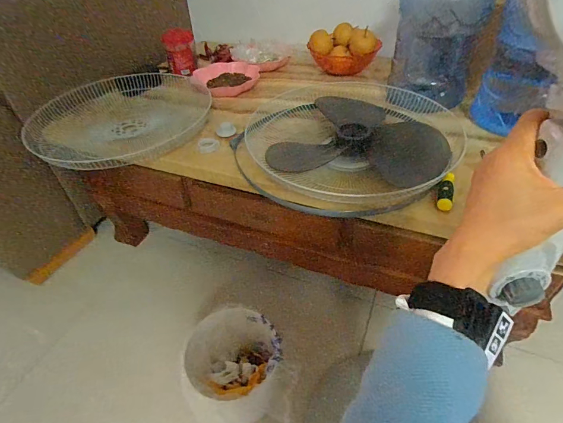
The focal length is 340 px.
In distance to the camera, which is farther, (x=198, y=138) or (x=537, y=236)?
(x=198, y=138)

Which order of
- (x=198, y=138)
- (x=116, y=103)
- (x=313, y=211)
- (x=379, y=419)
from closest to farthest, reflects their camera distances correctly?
(x=379, y=419) → (x=313, y=211) → (x=198, y=138) → (x=116, y=103)

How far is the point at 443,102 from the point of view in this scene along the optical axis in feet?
2.89

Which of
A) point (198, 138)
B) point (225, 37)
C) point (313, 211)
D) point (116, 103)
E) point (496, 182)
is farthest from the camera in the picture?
point (225, 37)

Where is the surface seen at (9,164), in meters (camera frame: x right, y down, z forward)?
(-0.543, -0.093, 0.682)

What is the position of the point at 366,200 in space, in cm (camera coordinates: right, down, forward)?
(15.9, -2.0, 63.7)

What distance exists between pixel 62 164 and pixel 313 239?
0.59 m

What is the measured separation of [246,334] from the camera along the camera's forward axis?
86.4cm

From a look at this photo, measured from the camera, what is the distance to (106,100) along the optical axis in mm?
1033

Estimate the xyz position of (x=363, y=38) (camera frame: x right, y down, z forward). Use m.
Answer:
(0.244, -0.512, 1.015)

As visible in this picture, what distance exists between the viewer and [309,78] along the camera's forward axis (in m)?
1.15

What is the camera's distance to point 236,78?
3.569ft

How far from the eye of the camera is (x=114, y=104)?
101.1cm

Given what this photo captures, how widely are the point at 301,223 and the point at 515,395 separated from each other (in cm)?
64.4

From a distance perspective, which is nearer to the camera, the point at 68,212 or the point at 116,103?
the point at 68,212

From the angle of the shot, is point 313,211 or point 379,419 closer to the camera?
point 379,419

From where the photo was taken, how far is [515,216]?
24.5 cm

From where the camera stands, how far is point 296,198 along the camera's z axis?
697 mm

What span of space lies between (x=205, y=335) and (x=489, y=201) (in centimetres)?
69.3

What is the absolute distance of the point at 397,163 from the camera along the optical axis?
69.6cm

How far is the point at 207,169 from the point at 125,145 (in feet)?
0.69

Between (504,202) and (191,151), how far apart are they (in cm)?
65.3

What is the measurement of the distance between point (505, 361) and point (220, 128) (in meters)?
0.92
